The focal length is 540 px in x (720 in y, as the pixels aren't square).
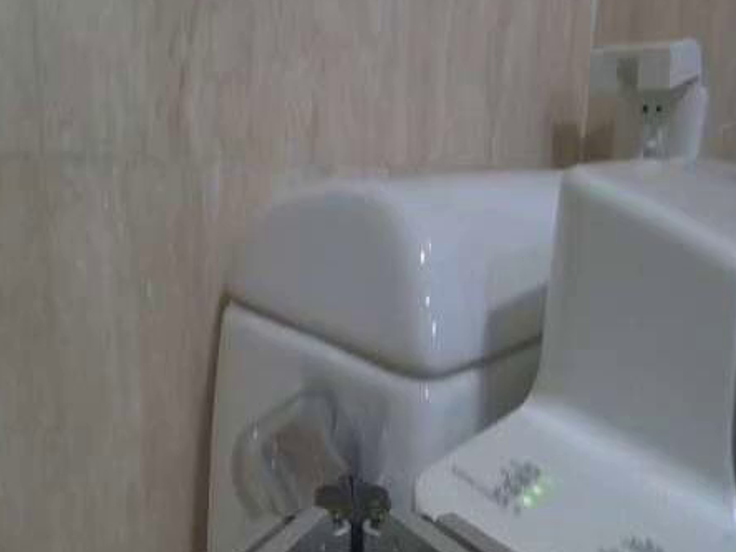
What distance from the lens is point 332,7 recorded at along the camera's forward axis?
384 millimetres

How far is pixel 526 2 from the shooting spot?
25.04 inches

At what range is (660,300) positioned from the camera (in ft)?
0.690

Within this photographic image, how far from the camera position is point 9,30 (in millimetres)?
224

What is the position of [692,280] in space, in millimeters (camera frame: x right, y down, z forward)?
(117, 2, 203)

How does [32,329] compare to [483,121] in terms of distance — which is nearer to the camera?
[32,329]

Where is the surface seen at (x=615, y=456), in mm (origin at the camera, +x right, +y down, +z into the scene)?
(95, 53, 212)

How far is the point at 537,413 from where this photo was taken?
231 millimetres

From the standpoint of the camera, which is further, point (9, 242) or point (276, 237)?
point (276, 237)

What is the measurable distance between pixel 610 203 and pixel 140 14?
230 mm

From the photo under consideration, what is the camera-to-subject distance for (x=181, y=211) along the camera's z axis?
0.976ft

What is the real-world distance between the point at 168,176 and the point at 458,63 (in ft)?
1.058

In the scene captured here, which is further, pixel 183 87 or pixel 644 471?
pixel 183 87

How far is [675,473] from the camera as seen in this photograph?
0.204 metres

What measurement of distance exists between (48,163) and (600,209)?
24.0 centimetres

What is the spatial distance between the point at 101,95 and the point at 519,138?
49.5 cm

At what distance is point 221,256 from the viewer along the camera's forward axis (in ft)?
1.056

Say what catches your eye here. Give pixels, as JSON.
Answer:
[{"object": "rounded translucent lever", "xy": [285, 445]}]
